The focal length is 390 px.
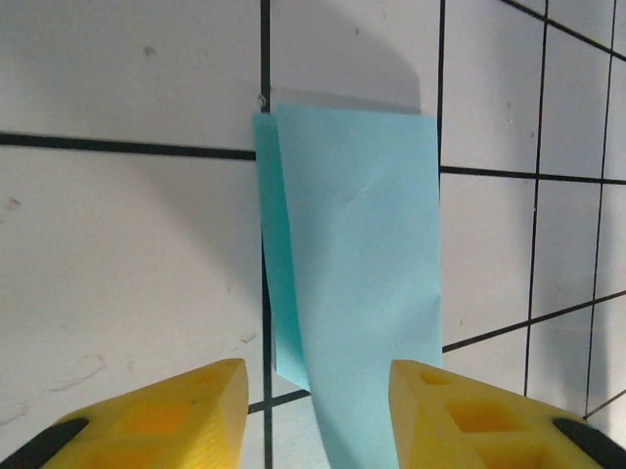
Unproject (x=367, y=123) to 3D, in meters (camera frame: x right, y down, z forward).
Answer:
(0.025, -0.051, 0.174)

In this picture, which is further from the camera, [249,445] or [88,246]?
[249,445]

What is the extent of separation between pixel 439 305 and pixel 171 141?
15.8 centimetres

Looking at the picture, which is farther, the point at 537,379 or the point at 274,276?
the point at 537,379

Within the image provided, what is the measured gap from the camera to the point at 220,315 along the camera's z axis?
145 mm

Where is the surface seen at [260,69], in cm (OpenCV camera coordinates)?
(-1.9, -6.3, 14.5)

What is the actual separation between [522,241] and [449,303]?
7.9 cm

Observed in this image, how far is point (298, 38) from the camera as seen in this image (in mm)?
153

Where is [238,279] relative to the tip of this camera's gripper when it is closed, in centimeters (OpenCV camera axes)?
(-2.9, -1.8, 5.3)

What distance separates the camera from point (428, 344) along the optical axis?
0.208 metres

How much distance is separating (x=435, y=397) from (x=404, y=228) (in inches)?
5.04

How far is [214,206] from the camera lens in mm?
140

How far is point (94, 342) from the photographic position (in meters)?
0.122

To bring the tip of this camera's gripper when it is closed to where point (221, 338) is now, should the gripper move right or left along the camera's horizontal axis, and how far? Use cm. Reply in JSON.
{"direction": "left", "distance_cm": 3.5}

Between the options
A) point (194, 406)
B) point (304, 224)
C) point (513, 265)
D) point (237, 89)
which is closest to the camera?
point (194, 406)

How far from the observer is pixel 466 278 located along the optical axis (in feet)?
0.731

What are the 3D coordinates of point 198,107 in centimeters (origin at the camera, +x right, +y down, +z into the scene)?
(-3.9, -4.5, 13.4)

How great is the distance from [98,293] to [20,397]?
0.036 metres

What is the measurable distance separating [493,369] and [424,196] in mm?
131

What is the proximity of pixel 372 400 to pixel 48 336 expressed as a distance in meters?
0.140

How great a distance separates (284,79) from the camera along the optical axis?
15.1cm

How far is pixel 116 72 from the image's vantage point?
12.0cm

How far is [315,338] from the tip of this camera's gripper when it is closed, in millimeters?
75

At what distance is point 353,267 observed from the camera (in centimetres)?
17.7

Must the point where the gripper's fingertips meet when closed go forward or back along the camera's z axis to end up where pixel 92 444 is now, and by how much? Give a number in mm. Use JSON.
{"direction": "back", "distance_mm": 36}

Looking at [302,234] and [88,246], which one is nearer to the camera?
[88,246]

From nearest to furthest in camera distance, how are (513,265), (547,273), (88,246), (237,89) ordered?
(88,246) → (237,89) → (513,265) → (547,273)
